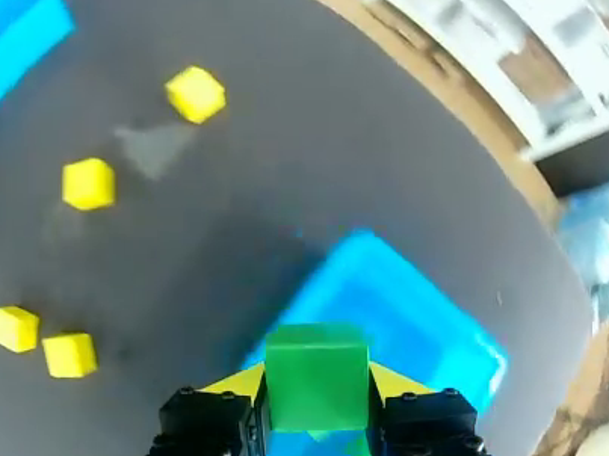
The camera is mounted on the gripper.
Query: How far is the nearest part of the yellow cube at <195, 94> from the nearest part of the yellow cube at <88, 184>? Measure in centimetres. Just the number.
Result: 7.3
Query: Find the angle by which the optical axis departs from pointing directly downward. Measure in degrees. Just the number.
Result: 15
